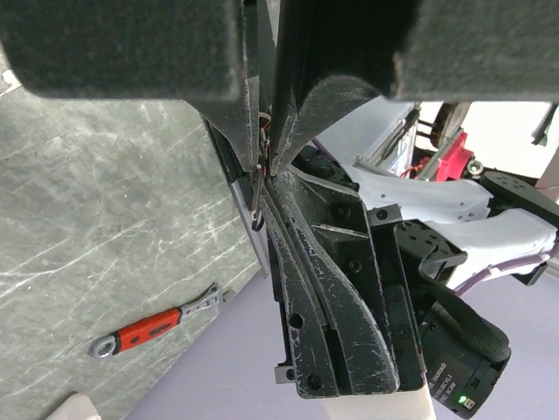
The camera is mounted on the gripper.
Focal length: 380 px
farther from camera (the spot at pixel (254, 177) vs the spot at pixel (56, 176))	the spot at pixel (56, 176)
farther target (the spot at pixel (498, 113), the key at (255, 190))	the spot at pixel (498, 113)
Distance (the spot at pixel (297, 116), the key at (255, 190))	6.7 cm
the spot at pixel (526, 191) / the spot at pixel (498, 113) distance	276.3 cm
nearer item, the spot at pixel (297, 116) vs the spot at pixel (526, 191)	the spot at pixel (297, 116)
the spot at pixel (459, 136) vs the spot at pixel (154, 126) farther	the spot at pixel (459, 136)
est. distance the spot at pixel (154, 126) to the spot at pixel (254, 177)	25.7 cm
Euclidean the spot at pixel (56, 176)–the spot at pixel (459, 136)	133.5 cm
